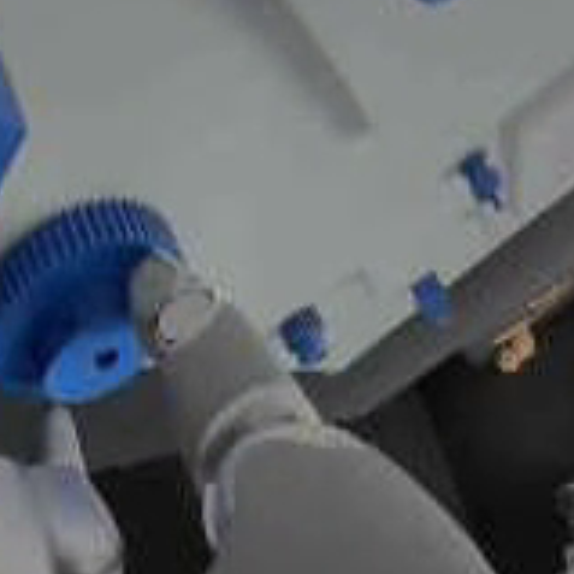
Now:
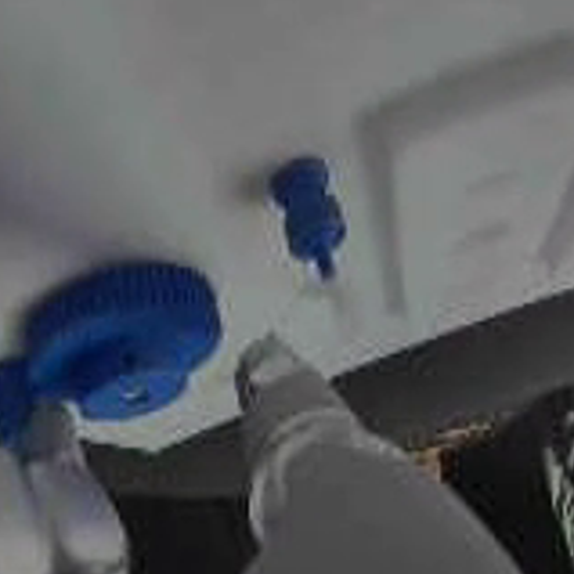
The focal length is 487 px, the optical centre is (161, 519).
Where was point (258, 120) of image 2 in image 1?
[460, 141]
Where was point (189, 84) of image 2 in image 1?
[439, 136]
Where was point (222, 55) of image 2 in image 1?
[454, 121]
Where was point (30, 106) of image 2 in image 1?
[379, 160]
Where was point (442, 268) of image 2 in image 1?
[539, 179]
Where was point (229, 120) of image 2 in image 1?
[449, 145]
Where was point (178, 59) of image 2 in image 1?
[439, 128]
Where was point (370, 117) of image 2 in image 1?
[505, 121]
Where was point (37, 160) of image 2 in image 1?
[371, 184]
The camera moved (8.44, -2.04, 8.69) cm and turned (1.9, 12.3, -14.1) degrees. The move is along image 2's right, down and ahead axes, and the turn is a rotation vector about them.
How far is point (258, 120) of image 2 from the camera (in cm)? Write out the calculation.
Match in image 1: (460, 141)
Lens distortion: too large to triangulate
Depth ≈ 8.1 cm
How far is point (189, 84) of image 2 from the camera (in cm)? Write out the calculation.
Match in image 1: (439, 136)
Lens distortion: too large to triangulate
Depth ≈ 7.1 cm
